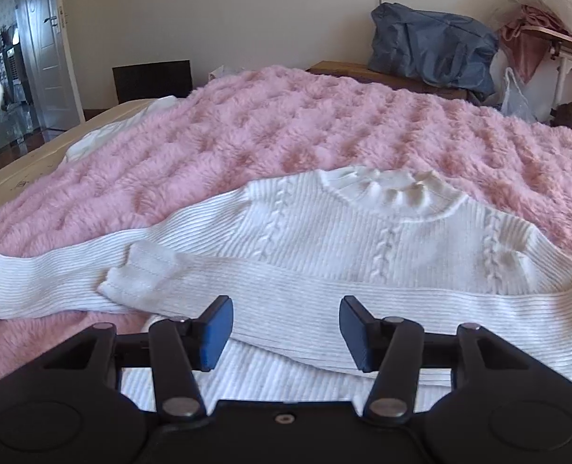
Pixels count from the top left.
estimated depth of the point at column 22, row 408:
4.5 cm
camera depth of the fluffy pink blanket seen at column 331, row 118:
58.3 cm
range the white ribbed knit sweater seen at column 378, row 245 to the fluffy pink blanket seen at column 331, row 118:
34.2 cm
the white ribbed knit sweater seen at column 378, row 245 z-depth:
31.3 cm
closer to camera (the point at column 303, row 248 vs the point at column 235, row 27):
The point at column 303, row 248
